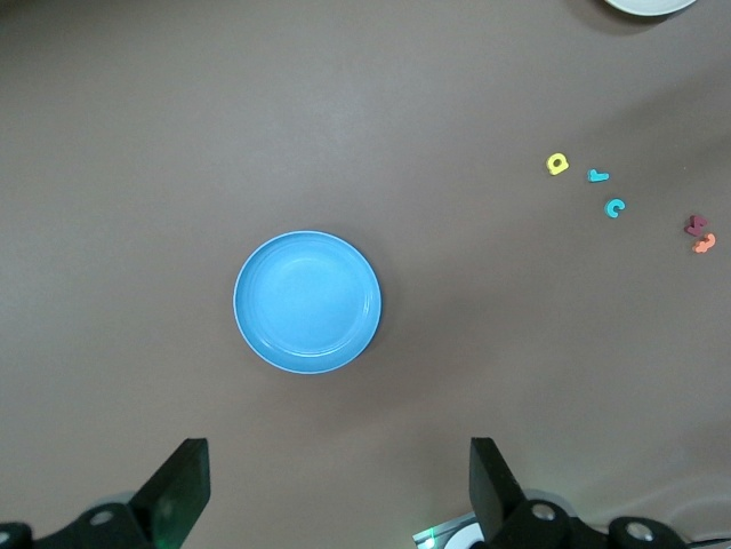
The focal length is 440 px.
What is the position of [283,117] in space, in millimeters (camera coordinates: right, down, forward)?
(-110, -210, 571)

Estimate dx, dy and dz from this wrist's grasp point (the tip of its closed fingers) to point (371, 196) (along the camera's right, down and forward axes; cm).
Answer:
(1.4, -17.4, 43.0)

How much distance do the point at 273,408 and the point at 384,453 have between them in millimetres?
180

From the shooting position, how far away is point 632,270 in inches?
24.62

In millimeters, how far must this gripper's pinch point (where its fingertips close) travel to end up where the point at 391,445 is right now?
536

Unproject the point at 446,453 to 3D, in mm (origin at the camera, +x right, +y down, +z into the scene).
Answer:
(117, 264, 670)

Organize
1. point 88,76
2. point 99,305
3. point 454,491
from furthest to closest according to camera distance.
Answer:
1. point 454,491
2. point 99,305
3. point 88,76

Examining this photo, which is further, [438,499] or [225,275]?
[438,499]

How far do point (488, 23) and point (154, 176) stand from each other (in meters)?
0.474

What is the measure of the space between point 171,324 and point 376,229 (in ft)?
1.035

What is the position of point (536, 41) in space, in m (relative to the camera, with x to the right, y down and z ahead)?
(0.214, -0.305, 0.563)

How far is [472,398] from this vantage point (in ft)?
2.145

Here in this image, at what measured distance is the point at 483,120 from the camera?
580mm

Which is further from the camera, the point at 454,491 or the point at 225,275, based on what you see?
the point at 454,491

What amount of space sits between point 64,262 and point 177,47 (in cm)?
32.3

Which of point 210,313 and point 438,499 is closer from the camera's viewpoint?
point 210,313

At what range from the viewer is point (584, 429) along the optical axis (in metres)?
0.670

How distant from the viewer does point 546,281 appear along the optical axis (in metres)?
0.624

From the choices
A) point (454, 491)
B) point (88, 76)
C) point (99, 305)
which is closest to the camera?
point (88, 76)

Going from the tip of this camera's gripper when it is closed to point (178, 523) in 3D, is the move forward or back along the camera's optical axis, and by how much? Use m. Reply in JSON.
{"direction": "back", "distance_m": 0.038}

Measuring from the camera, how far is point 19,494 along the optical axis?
66.1 centimetres

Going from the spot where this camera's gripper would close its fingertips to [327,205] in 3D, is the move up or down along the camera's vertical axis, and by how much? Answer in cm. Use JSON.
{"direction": "up", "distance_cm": 16.2}

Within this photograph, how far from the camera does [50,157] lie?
1.874ft

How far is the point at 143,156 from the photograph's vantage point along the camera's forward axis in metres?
0.575

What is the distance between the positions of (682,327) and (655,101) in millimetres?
323

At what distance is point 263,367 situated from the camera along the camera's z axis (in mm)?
635

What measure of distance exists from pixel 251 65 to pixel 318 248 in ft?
0.808
